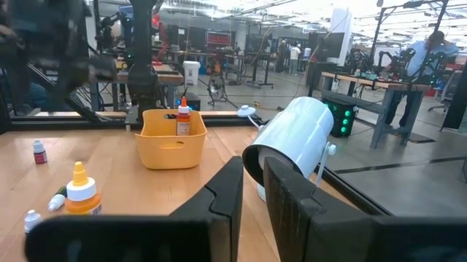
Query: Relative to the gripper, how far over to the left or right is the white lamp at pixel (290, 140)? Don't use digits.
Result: seven centimetres right
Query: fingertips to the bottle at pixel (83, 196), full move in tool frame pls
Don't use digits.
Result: seventeen centimetres left, then ten centimetres down, then eleven centimetres forward
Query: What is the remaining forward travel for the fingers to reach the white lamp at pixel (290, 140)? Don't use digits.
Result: twenty-two centimetres
